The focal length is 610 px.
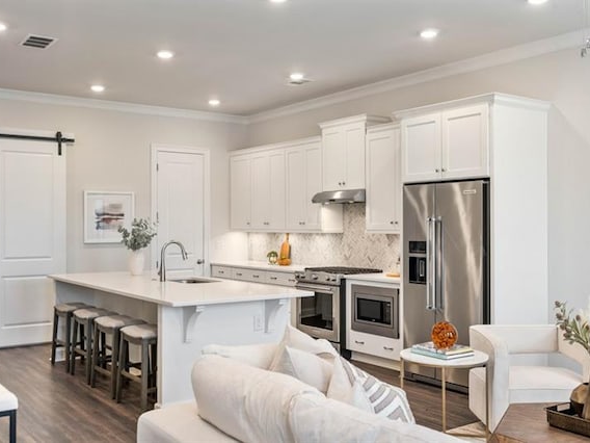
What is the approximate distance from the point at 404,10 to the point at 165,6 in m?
1.68

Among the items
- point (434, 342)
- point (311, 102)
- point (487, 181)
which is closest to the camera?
point (434, 342)

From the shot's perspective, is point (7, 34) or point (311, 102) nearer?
point (7, 34)

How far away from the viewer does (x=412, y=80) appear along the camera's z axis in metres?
6.19

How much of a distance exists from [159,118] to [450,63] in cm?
395

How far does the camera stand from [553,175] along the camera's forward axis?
198 inches

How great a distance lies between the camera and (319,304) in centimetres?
645

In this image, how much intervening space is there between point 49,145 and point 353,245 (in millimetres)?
3731

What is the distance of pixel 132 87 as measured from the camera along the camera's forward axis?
6815mm

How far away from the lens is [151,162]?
7.91 metres

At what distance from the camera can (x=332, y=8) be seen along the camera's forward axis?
428cm

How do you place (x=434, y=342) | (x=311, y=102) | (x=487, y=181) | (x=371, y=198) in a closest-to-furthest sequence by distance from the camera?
(x=434, y=342)
(x=487, y=181)
(x=371, y=198)
(x=311, y=102)

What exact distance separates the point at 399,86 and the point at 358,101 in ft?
2.15

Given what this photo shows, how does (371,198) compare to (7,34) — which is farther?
(371,198)

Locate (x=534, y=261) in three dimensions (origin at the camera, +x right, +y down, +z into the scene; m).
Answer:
(1.96, 0.33, 4.98)

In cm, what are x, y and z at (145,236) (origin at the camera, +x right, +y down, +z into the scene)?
(-145, 15, 592)

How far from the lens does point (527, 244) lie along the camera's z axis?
16.2 ft

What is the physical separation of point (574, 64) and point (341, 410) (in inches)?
167

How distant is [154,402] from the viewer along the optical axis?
184 inches

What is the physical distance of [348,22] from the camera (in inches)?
180

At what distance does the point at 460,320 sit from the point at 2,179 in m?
5.17

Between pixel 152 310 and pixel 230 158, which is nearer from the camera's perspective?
pixel 152 310

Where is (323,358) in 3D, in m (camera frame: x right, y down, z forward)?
(0.11, 0.54, 2.41)
